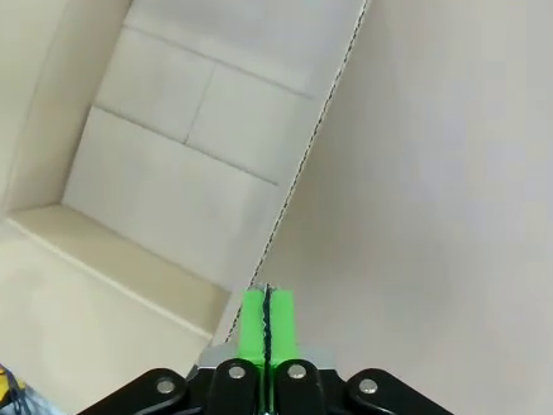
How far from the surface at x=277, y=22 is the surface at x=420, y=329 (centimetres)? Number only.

34.0

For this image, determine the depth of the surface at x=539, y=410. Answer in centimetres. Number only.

42.2

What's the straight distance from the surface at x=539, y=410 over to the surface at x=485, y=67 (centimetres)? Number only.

37.5

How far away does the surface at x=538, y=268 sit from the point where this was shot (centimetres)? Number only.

41.1

